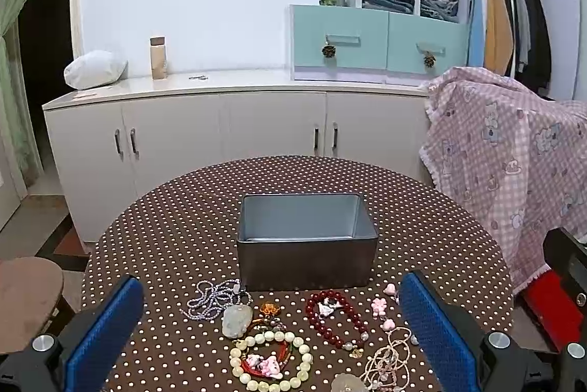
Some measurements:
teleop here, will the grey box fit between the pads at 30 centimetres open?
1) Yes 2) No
1)
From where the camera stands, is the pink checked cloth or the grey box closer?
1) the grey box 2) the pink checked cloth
1)
